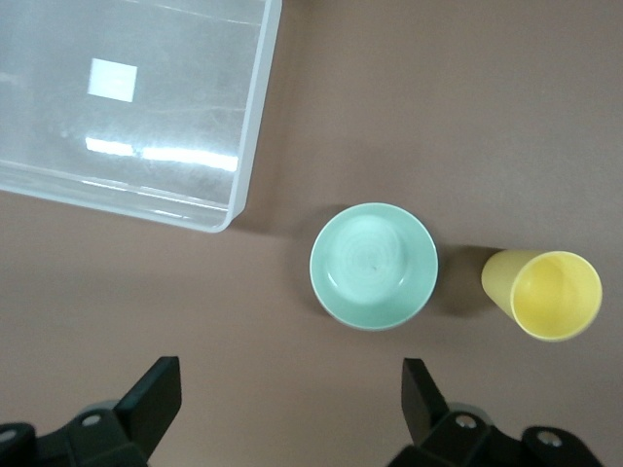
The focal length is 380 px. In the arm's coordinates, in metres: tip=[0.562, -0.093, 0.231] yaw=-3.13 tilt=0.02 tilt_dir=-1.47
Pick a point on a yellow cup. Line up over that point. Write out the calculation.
Yellow cup: at (548, 291)
Spot straight below the gripper: (305, 282)
Offset right in the picture ≈ 0.241 m
Offset up in the picture ≈ -0.009 m
Picture right, in the arm's axes = (cos(yaw), sin(yaw)) = (cos(-3.13), sin(-3.13)) = (-1.000, -0.012)
Picture up, in the arm's axes = (-sin(yaw), cos(yaw)) = (0.012, -1.000)
Move = offset right * picture right + offset up * picture up = 0.241 * (-1.000, -0.012) + (-0.009) * (0.012, -1.000) = (-0.241, 0.006) m
New position = tip + move = (0.562, -0.093) + (-0.241, 0.006) = (0.321, -0.087) m
Distance to move = sqrt((-0.241)^2 + 0.006^2) = 0.241 m
Already lined up (within 0.02 m)? 0.241 >= 0.02, so no
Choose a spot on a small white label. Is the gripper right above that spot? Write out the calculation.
Small white label: at (113, 80)
Spot straight below the gripper: (305, 282)
Offset right in the picture ≈ -0.189 m
Offset up in the picture ≈ 0.210 m
Picture right, in the arm's axes = (cos(yaw), sin(yaw)) = (cos(-3.13), sin(-3.13)) = (-1.000, -0.012)
Picture up, in the arm's axes = (-sin(yaw), cos(yaw)) = (0.012, -1.000)
Move = offset right * picture right + offset up * picture up = -0.189 * (-1.000, -0.012) + 0.210 * (0.012, -1.000) = (0.192, -0.208) m
New position = tip + move = (0.562, -0.093) + (0.192, -0.208) = (0.754, -0.301) m
Distance to move = sqrt(0.192^2 + (-0.208)^2) = 0.283 m
Lined up (within 0.02 m)? 0.283 >= 0.02, so no
